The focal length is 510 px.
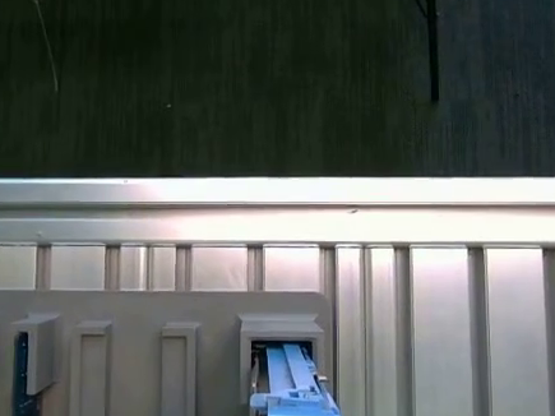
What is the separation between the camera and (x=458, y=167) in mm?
1044

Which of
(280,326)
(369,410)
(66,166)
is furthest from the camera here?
(66,166)

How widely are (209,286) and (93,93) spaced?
0.867 meters

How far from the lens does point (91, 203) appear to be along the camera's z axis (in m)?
0.264

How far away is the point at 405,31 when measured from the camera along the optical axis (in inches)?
41.62

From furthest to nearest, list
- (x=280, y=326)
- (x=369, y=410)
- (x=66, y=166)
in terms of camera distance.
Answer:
(x=66, y=166)
(x=369, y=410)
(x=280, y=326)

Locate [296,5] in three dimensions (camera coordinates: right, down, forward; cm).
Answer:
(3.8, -41.7, 104.6)

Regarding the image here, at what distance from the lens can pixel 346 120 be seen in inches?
40.79

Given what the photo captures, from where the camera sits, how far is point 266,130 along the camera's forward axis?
1.025 metres

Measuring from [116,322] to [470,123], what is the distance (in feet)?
3.131

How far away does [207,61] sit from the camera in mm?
1028

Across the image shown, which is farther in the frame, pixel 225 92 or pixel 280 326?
pixel 225 92

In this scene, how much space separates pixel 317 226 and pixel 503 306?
0.357 feet

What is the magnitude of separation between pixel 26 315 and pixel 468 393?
0.236m

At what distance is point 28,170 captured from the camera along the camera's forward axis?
99.6cm

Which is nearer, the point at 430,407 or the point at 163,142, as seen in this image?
the point at 430,407

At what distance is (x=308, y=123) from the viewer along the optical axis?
3.383 feet

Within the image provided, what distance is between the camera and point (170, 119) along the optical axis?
1.017 m

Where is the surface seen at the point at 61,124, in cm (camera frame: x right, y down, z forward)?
(-44.7, -17.4, 100.6)

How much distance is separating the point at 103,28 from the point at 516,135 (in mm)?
870

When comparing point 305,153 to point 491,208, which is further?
point 305,153

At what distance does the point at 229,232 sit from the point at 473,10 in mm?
1001

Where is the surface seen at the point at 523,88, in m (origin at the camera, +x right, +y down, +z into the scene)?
(0.495, -0.241, 1.067)
